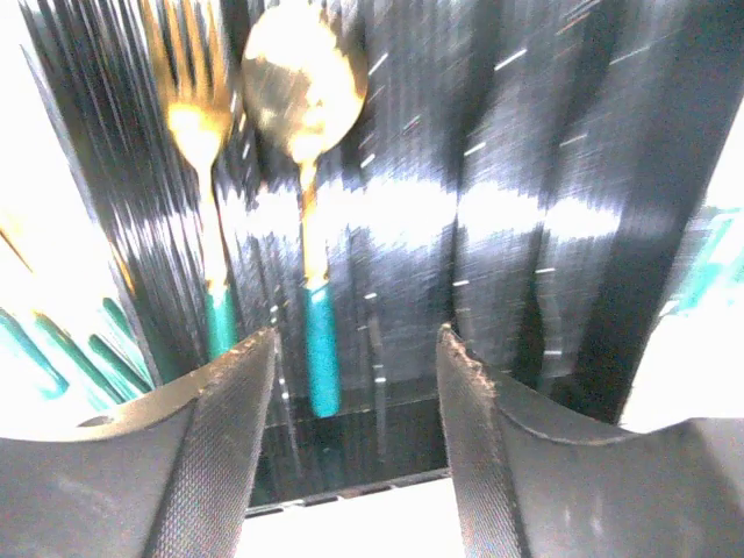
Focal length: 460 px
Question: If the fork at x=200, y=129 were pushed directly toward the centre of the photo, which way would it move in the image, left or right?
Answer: right

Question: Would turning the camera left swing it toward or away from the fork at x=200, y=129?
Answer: toward

